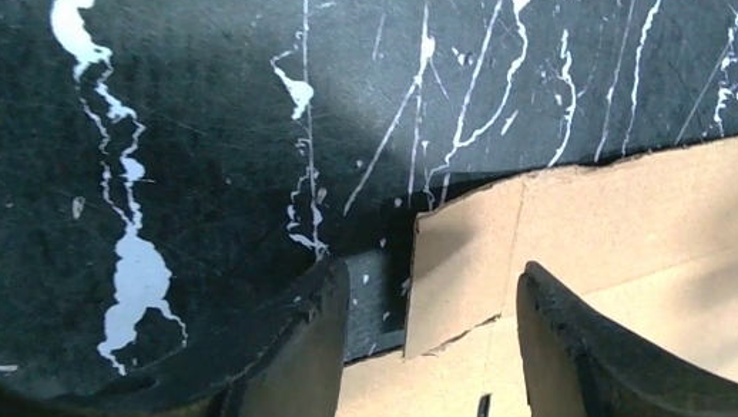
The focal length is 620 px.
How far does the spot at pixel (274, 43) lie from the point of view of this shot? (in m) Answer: 0.123 meters.
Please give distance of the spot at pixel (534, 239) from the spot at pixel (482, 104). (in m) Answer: Approximately 0.048 meters.
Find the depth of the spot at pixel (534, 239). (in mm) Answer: Approximately 177 millimeters.
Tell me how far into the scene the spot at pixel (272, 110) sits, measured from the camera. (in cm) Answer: It's about 12.9 centimeters away.
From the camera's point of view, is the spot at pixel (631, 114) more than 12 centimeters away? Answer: yes
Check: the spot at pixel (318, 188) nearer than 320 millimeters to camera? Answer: yes
